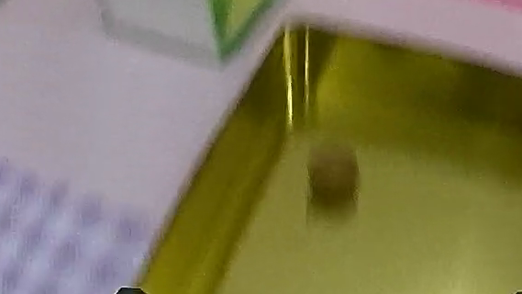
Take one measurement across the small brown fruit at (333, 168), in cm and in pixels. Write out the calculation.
True size ≈ 3.5 cm
Edges: (333, 142), (333, 209)
Size in the image = 209 − 142 = 67 px
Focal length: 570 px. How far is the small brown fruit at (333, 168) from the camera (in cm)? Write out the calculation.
Distance = focal length × true size ÷ size in the image = 570 × 3.5 ÷ 67 = 29.8 cm
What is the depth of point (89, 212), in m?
0.288
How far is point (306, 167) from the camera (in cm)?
30.7
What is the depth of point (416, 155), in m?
0.310
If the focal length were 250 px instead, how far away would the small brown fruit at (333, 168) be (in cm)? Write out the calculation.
Distance = focal length × true size ÷ size in the image = 250 × 3.5 ÷ 67 = 13.1 cm
